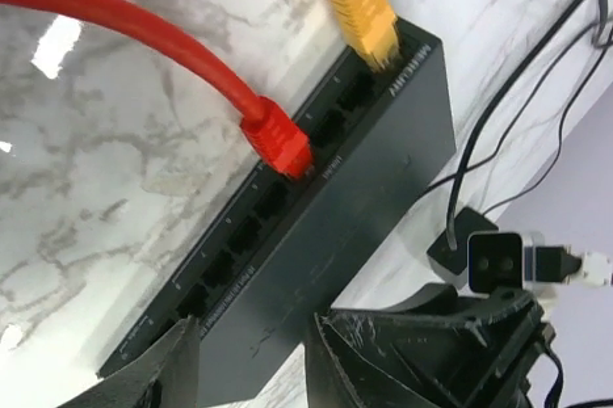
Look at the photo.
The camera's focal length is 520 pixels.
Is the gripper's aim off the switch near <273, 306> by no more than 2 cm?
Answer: No.
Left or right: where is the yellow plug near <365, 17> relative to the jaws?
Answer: Going by the photo, right.
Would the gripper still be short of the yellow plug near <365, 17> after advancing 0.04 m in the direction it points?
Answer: Yes.
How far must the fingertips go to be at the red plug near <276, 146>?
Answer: Approximately 5.4 cm.
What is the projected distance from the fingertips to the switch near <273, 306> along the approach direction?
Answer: 3.7 cm in the pointing direction.
